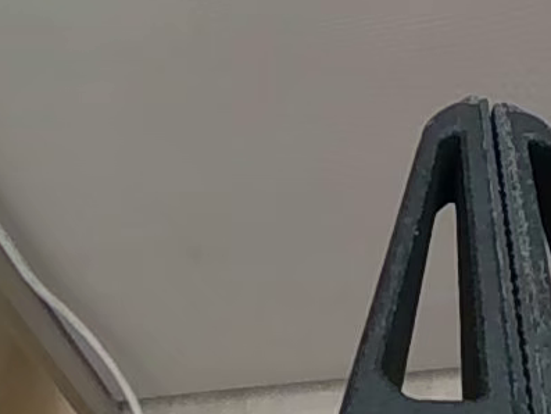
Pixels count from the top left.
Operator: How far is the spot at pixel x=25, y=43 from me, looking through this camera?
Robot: It's 528 millimetres away.
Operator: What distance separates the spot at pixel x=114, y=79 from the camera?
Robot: Looks like 547 millimetres.
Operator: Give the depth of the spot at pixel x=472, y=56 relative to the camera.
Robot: 528 millimetres or so.
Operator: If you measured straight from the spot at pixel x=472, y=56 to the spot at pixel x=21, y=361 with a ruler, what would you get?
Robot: Somewhere around 417 millimetres.
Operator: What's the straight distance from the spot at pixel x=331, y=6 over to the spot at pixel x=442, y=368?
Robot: approx 421 millimetres
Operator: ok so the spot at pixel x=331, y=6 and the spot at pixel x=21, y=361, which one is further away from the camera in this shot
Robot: The spot at pixel x=21, y=361 is more distant.
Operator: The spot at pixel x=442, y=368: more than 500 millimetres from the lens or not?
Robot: yep
